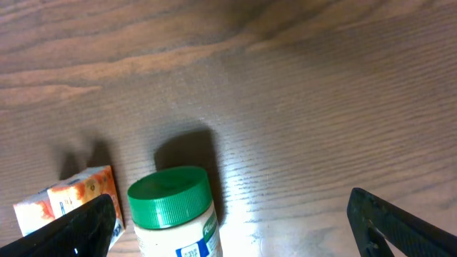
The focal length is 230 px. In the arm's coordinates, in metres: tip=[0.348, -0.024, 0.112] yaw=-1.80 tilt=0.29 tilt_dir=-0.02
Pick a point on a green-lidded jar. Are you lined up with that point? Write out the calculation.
Green-lidded jar: at (171, 203)
Where the gripper would land: (235, 146)
Gap right in the picture ≈ -0.041 m
Gap up in the picture ≈ -0.027 m
Picture right, in the arm's axes = (cos(yaw), sin(yaw)) = (cos(-1.80), sin(-1.80)) = (-0.227, -0.974)
Picture up, in the arm's axes = (-sin(yaw), cos(yaw)) = (0.974, -0.227)
Move = gap right × picture right + gap up × picture up = -0.041 × (-0.227, -0.974) + (-0.027) × (0.974, -0.227) = (-0.017, 0.046) m
Target = tip + move = (0.348, -0.024) + (-0.017, 0.046) = (0.331, 0.022) m
Distance to move = √((-0.017)² + 0.046²) = 0.049 m
Lined up (within 0.02 m)? 0.049 ≥ 0.02, so no
